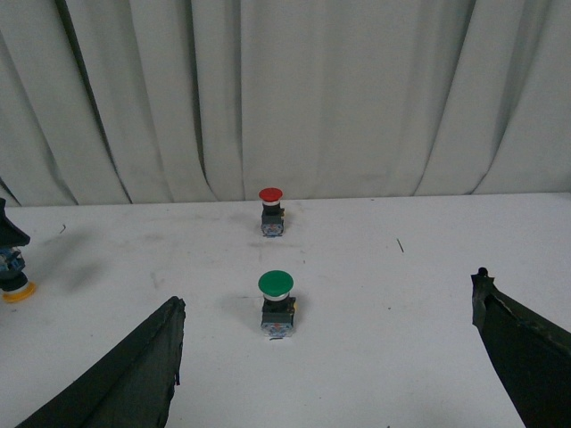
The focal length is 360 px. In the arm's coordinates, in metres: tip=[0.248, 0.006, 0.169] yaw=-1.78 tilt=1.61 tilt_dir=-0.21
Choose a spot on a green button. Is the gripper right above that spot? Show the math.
Green button: pixel (277, 283)
Going straight down, the gripper lands: below the image
Error right in the image ≈ -0.024 m
Error up in the image ≈ 0.232 m
Image right, in the arm's axes = (cos(yaw), sin(yaw)) = (cos(-1.78), sin(-1.78)) = (-0.208, -0.978)
Image up, in the arm's axes = (-sin(yaw), cos(yaw)) = (0.978, -0.208)
Move = error right · image right + error up · image up = -0.024 · (-0.208, -0.978) + 0.232 · (0.978, -0.208) = (0.232, -0.025) m
Target = tip + move = (0.248, 0.006) + (0.232, -0.025) = (0.480, -0.019) m
Distance to move = √(0.232² + (-0.025)²) = 0.233 m
Lined up (within 0.02 m)? 0.233 ≥ 0.02, so no
